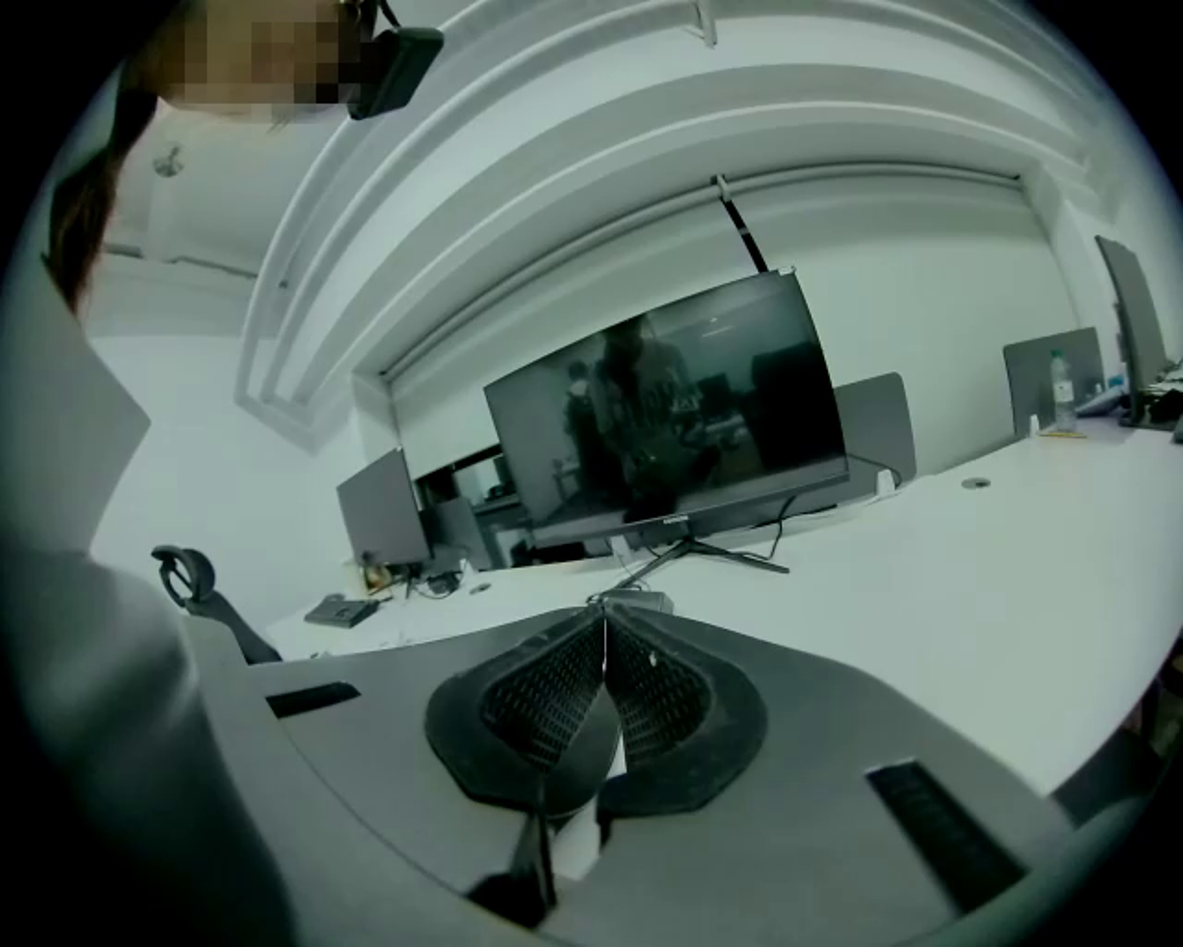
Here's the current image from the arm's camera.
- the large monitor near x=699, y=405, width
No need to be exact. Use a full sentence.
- The large monitor near x=699, y=405 measures 363 mm across.
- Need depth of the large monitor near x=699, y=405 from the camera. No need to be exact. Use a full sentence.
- Measured from the camera, the large monitor near x=699, y=405 is 418 mm away.
